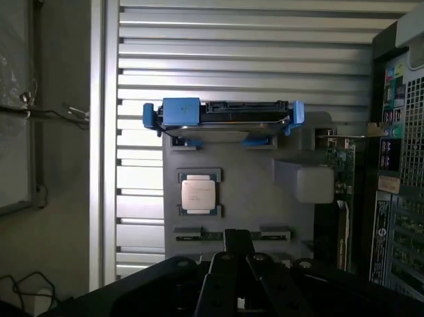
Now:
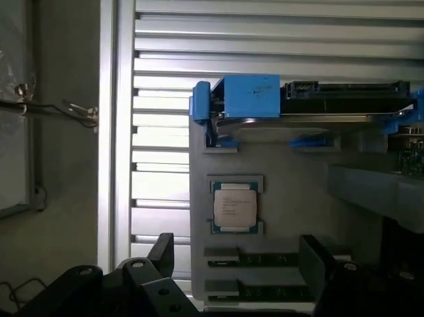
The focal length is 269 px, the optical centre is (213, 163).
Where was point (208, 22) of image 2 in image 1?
[178, 45]
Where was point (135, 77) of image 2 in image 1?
[119, 90]
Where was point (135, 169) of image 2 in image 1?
[120, 164]
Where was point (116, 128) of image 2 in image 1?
[104, 131]
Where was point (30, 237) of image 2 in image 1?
[32, 232]
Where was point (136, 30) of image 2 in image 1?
[120, 52]
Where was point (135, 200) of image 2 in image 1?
[120, 189]
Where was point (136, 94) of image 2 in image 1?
[120, 104]
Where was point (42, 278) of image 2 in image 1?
[43, 272]
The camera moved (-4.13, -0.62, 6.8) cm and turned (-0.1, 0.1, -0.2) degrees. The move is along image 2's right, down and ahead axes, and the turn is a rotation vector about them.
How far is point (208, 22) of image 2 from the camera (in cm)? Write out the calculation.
In image 1: (178, 45)
Lens distortion: small
With the camera's turn undone = (178, 45) rotated by (0.1, -0.1, 0.2) degrees = (178, 44)
Disparity in x = 178 - 208 = -30 px
Pixels from centre = 178 - 213 = -35 px
Depth = (focal length × move right - pixels from centre × move ahead) / disparity = (269 × (-4.13) - (-35) × 6.8) / (-30) = (-1110.97 - (-238)) / (-30) = -872.97 / (-30) = 29.1 cm
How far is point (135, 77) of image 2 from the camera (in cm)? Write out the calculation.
In image 1: (119, 90)
Lens distortion: small
With the camera's turn undone = (119, 90) rotated by (0.1, -0.1, 0.2) degrees = (119, 89)
Disparity in x = 119 - 135 = -16 px
Pixels from centre = 119 - 213 = -94 px
Depth = (focal length × move right - pixels from centre × move ahead) / disparity = (269 × (-4.13) - (-94) × 6.8) / (-16) = (-1110.97 - (-639.2)) / (-16) = -471.77 / (-16) = 29.5 cm
